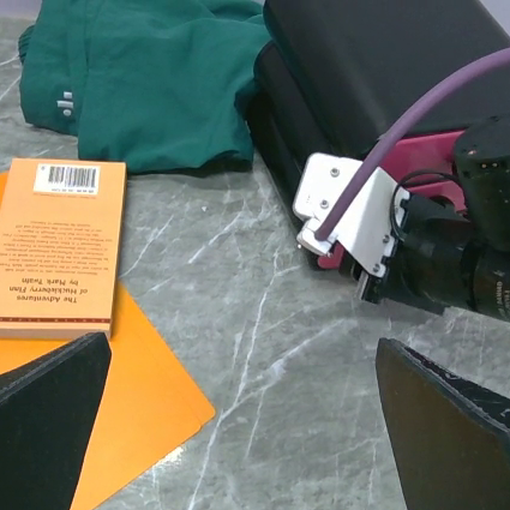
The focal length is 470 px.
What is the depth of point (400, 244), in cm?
31.5
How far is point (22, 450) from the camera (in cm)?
9.7
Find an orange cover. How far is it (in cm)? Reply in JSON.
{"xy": [52, 261], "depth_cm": 40.2}
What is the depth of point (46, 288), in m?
0.39
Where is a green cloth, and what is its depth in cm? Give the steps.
Location: (156, 72)
Edges: (21, 86), (256, 86)
Size in the image = 256 − 21 = 235 px
Real size ≈ 23.5 cm
Depth = focal length × real size ÷ size in the image = 470 × 23.5 ÷ 235 = 47.0 cm
